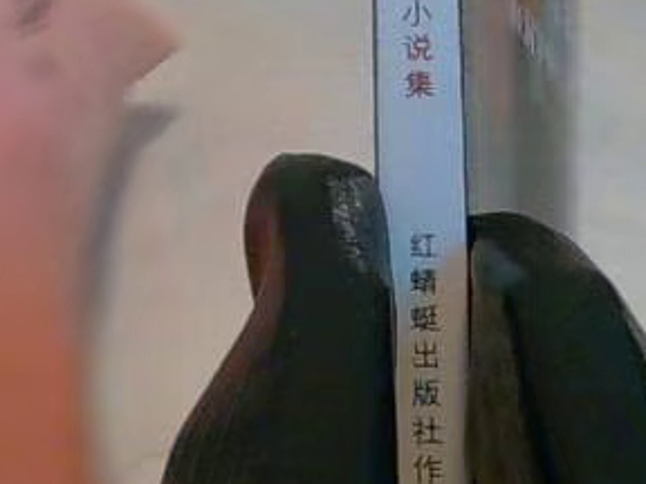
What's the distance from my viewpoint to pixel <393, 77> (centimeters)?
about 9.4 centimeters
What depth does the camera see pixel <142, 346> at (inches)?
about 14.0 inches
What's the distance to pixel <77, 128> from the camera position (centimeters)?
about 30.8 centimeters
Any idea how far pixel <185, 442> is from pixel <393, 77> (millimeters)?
about 43 millimeters
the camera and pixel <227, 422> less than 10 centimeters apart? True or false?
true
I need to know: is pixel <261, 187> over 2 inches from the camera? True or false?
true
